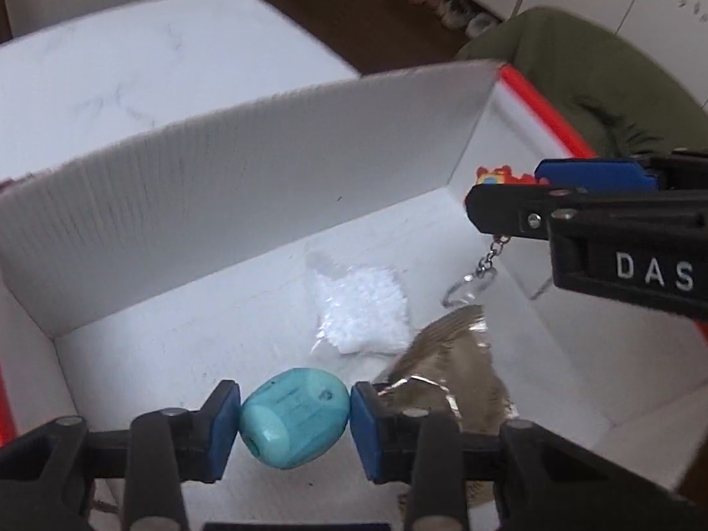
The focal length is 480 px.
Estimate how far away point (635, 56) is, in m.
0.450
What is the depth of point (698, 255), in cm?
6.9
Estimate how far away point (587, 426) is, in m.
0.241
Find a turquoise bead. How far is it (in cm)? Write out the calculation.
Location: (292, 420)
Endpoints: (248, 448), (344, 384)
Span in pixels = √((344 − 248)² + (448 − 384)²) = 115 px
Actual span ≈ 3.5 cm
Depth = focal length × actual span ÷ span in pixels = 480 × 3.5 ÷ 115 = 14.6 cm
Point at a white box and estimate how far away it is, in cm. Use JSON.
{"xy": [135, 275], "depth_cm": 23.1}
